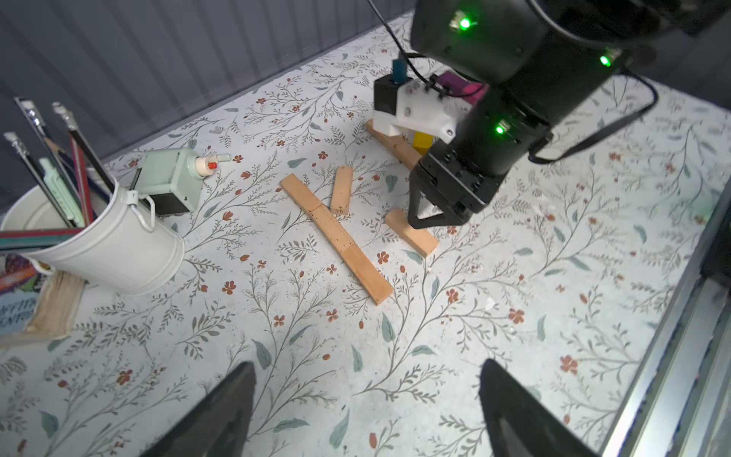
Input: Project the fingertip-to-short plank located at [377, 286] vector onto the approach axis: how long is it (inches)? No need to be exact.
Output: about 7 in
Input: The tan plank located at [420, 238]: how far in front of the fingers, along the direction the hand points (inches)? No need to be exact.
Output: about 9 in
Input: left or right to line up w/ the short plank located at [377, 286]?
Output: right
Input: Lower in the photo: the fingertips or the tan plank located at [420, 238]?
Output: the fingertips
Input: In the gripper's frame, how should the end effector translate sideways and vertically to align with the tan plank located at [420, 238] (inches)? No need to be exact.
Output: right 3 in / down 3 in
